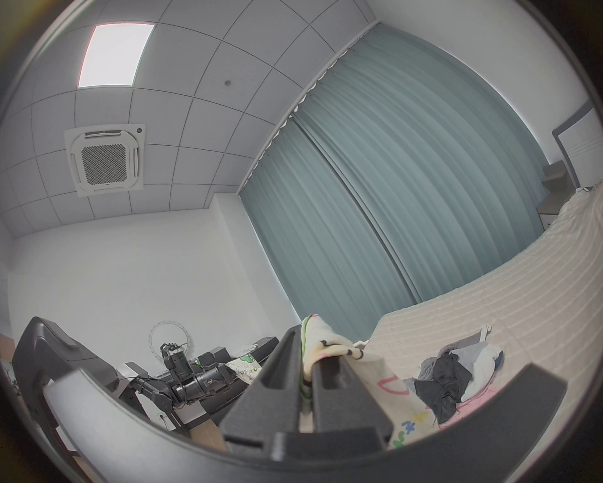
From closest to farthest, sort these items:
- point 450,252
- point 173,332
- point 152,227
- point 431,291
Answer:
point 450,252 < point 431,291 < point 173,332 < point 152,227

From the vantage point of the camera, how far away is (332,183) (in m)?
1.64

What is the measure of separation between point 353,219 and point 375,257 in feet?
1.39

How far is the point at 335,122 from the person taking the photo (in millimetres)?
1480

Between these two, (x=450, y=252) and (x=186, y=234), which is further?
(x=186, y=234)

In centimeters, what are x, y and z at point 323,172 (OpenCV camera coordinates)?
(24.1, -74.9, 168.4)

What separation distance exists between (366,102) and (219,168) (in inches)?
81.11

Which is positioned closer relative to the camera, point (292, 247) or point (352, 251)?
point (352, 251)

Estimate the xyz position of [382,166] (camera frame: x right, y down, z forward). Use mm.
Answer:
(726, -671, 1292)

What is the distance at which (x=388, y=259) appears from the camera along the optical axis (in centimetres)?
139.4

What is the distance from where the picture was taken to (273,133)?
6.630 ft

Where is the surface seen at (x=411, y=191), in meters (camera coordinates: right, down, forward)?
(0.930, -0.415, 1.178)

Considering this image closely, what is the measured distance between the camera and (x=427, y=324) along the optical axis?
2.475 ft

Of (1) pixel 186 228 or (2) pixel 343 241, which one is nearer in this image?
(2) pixel 343 241

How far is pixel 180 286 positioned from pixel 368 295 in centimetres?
232.2

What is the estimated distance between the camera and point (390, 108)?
1.11 m

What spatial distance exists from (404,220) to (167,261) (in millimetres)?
2848

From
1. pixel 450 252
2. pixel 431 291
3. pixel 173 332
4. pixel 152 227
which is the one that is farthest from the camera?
pixel 152 227

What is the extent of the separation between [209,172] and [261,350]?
2.52 metres

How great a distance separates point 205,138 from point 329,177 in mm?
1553

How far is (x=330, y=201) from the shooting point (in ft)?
5.54

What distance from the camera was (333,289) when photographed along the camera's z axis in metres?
1.84

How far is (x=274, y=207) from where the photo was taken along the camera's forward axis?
2.25 metres
